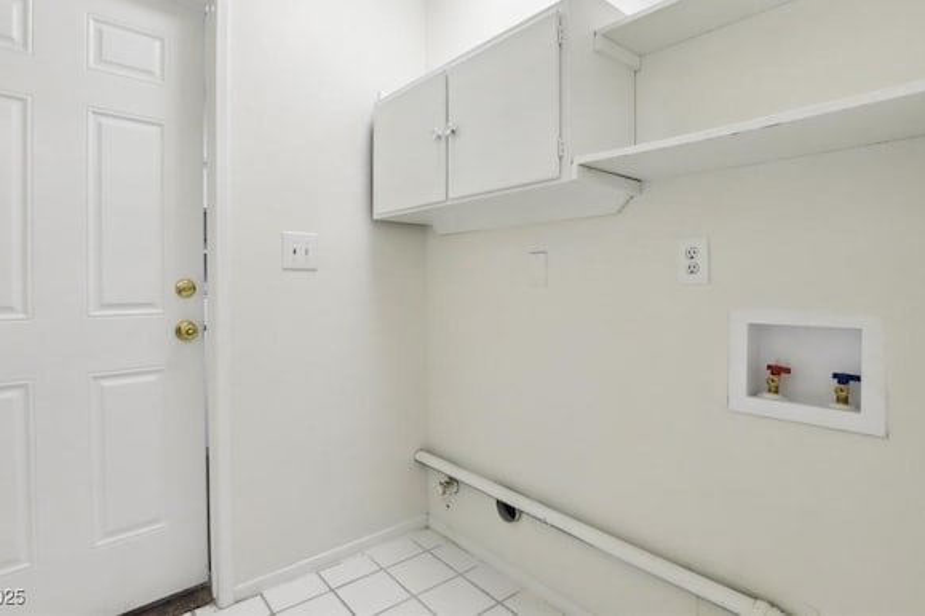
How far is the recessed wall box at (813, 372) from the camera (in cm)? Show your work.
Edges: (728, 373), (886, 373)
Physical size ≈ 34.8 cm
Size in the image = 886 - 728 = 158 px
Focal length ≈ 510 px
Distance = focal length · physical size / size in the image = 510 · 34.8 / 158 = 112.3 cm
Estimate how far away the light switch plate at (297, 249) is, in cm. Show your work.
Edges: (299, 231), (299, 271)
Physical size ≈ 13.7 cm
Size in the image = 271 - 231 = 40 px
Distance = focal length · physical size / size in the image = 510 · 13.7 / 40 = 174.7 cm
